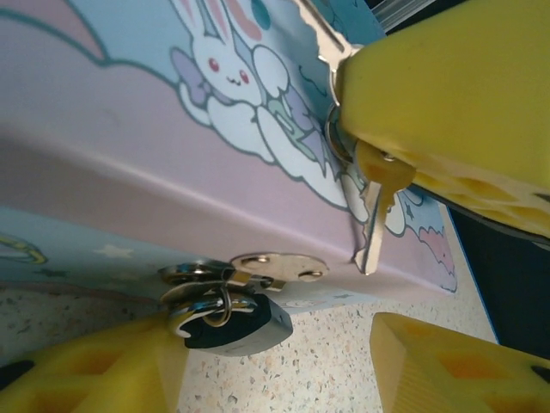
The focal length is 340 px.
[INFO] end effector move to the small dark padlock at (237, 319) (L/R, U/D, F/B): 0.4 in left / 0.6 in up / 0.5 in back
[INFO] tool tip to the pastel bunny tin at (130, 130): 2.9 in
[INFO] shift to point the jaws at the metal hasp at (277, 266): 0.0 in left / 1.4 in up
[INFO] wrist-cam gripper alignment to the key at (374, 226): 0.7 in right / 1.6 in up
